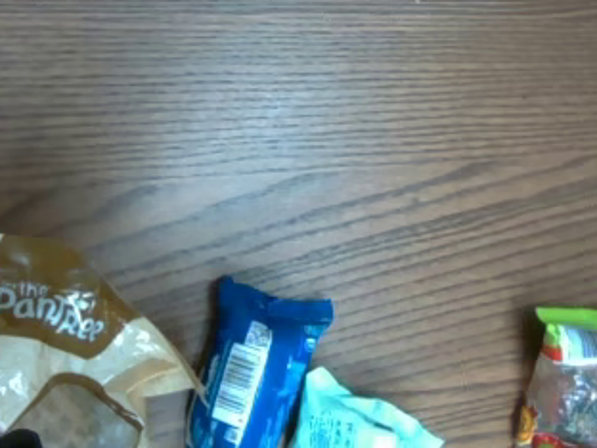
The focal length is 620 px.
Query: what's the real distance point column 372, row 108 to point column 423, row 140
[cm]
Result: 3.5 cm
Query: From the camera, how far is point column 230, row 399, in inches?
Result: 11.4 in
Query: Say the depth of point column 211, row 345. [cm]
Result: 32.0 cm
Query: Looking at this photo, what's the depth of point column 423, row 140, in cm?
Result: 34.2 cm
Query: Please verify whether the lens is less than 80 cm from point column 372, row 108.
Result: Yes
